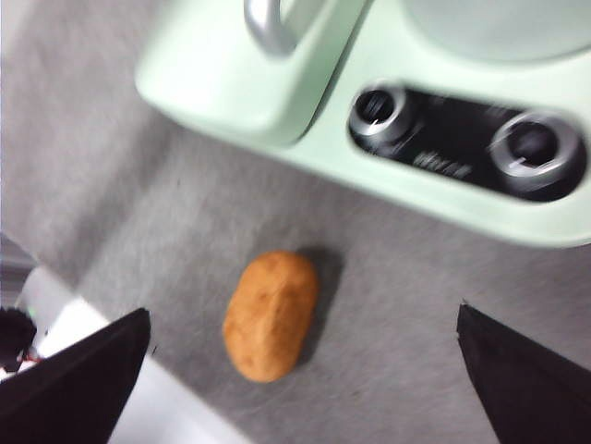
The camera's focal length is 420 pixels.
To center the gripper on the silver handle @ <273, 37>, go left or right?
Looks like left.
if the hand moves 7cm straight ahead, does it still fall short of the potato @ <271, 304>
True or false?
true
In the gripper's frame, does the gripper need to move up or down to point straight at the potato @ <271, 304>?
The gripper should go down.
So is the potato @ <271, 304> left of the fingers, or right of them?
Pretty sure it's left.
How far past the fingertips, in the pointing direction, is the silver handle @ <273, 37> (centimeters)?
Approx. 16.9cm.
